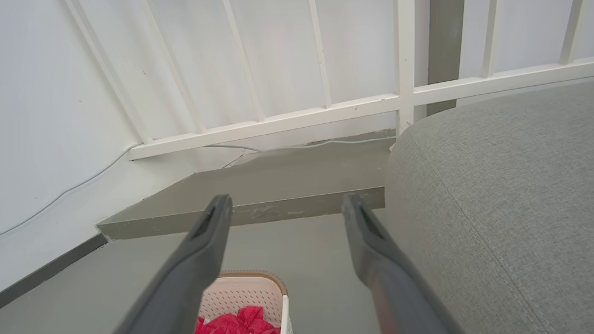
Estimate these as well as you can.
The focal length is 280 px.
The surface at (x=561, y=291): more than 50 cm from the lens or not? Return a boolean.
false

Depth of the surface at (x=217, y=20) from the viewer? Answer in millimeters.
867 mm

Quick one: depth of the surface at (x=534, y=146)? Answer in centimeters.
30.2 cm

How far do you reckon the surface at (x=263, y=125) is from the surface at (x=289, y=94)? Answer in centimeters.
25.3 cm

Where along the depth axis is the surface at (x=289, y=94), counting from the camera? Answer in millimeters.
990 mm

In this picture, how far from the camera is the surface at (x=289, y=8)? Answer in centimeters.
85.6 cm

